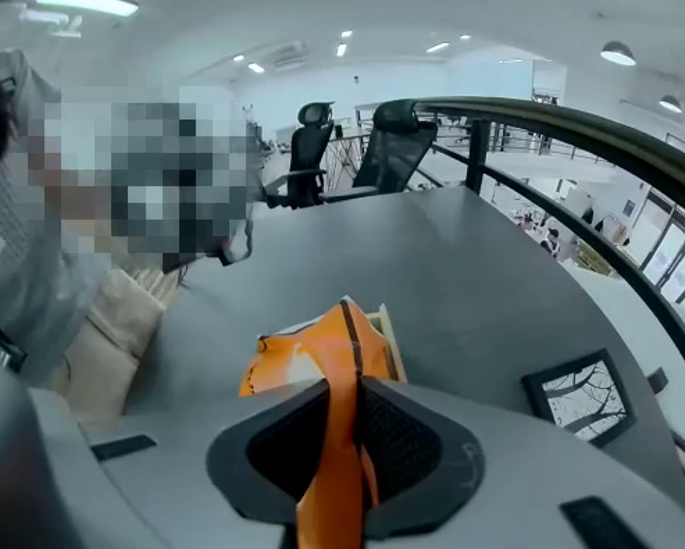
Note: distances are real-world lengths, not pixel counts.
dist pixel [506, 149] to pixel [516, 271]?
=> ~520.0 cm.
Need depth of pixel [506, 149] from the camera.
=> ~340.7 cm.
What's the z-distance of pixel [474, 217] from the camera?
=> ~44.5 cm.
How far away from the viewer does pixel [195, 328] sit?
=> ~31.8 cm.
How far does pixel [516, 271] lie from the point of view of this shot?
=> ~30.4 cm.
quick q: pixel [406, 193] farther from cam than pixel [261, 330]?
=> Yep.
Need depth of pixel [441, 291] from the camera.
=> ~30.4 cm.
